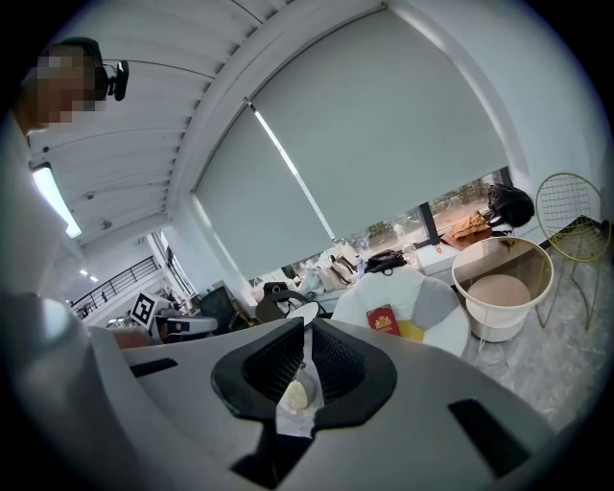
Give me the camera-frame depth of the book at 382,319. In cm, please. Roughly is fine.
Its depth is about 82 centimeters.
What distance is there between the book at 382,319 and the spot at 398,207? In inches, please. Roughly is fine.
Somewhere around 33 inches.
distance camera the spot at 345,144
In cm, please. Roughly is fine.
I'd say 99 centimeters.
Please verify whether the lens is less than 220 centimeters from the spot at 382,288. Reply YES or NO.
YES
